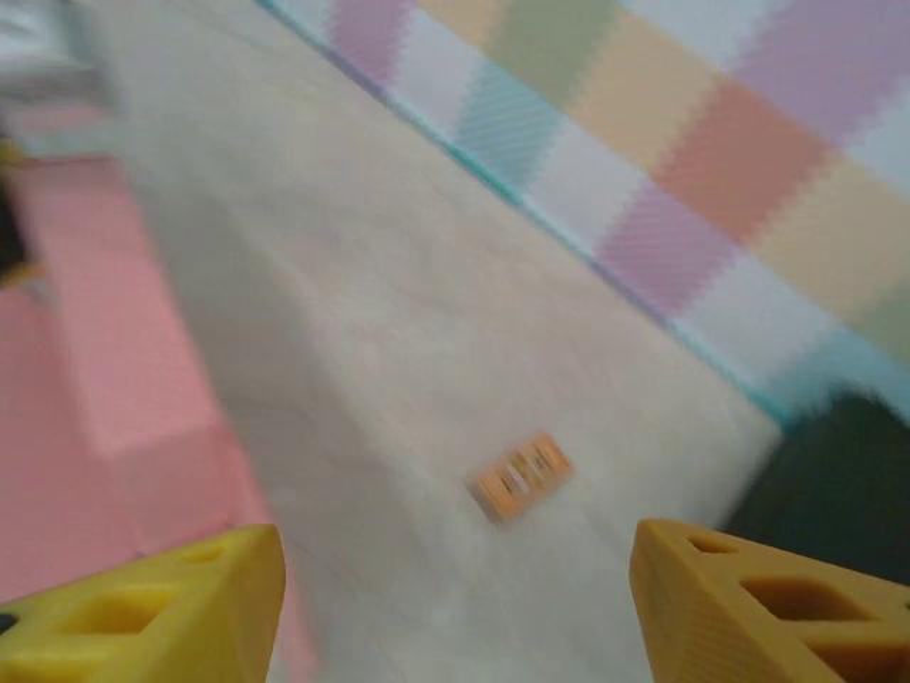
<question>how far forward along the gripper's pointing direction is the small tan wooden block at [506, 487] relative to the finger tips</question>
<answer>18 cm</answer>
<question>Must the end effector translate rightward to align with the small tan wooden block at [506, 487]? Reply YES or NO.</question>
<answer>YES</answer>
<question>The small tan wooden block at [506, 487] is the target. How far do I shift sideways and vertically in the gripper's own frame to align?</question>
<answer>right: 3 cm / down: 14 cm</answer>
